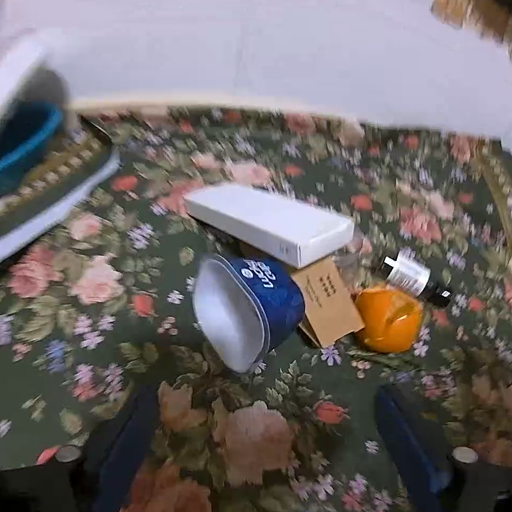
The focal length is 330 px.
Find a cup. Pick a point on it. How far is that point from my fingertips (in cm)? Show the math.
Where the fingertips would meet: pixel (266, 386), depth ≈ 13.1 cm
Cup: pixel (246, 303), depth ≈ 18.9 cm
Ahead = object depth - fingertip depth = 18.9 - 13.1 = 5.8 cm
Right of the fingertips ≈ -1.2 cm
Down from the fingertips ≈ -3.3 cm
Distance = sqrt(ahead^2 + right^2 + down^2) = sqrt(5.8^2 + (-1.2)^2 + (-3.3)^2) = 6.8 cm
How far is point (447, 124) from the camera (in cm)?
36.9
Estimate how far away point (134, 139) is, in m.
0.34
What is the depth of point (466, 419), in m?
0.21
